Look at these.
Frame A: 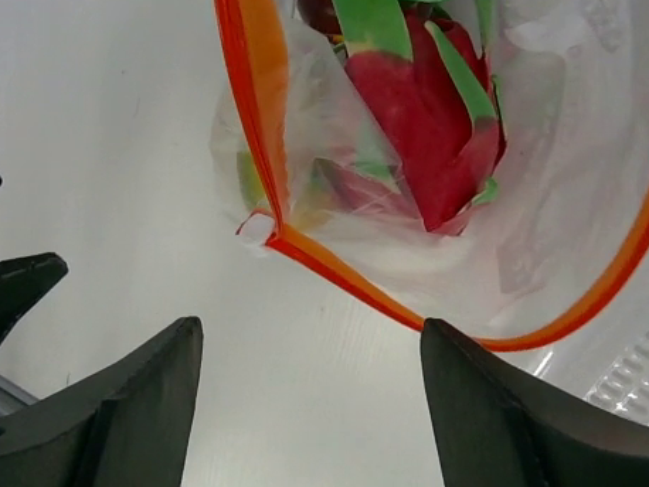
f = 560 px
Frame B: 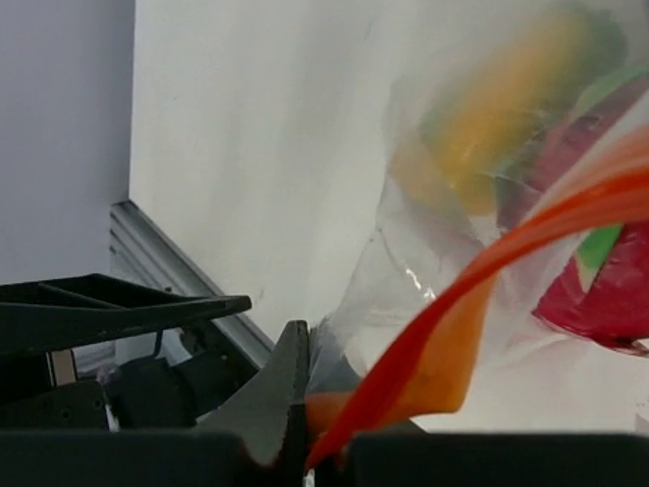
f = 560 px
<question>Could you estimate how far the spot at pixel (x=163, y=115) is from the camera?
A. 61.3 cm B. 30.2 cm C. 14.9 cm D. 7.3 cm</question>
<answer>A</answer>
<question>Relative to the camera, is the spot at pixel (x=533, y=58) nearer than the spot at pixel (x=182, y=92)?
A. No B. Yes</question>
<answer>B</answer>
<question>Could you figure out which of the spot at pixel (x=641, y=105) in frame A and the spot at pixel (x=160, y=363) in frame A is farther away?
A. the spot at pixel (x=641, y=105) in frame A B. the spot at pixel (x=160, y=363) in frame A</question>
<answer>A</answer>
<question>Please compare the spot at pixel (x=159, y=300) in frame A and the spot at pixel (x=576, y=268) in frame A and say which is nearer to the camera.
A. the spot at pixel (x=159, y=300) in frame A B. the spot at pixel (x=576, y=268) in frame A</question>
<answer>B</answer>
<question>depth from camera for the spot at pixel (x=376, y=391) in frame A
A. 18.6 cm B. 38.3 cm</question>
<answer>B</answer>
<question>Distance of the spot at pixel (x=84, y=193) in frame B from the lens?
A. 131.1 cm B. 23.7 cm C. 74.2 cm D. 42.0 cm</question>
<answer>C</answer>
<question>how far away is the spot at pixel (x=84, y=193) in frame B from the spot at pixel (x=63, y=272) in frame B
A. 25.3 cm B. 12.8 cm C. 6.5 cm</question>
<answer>B</answer>
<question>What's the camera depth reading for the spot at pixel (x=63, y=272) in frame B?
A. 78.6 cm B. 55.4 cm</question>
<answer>A</answer>
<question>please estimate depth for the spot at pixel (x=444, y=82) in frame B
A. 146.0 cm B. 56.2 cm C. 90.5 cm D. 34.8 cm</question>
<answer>D</answer>
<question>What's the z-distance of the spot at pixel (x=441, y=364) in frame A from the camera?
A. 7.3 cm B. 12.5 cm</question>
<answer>B</answer>
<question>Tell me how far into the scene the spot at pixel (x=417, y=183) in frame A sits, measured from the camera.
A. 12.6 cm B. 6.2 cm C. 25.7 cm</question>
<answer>C</answer>
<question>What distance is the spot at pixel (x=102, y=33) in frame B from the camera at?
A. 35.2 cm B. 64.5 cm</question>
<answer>B</answer>
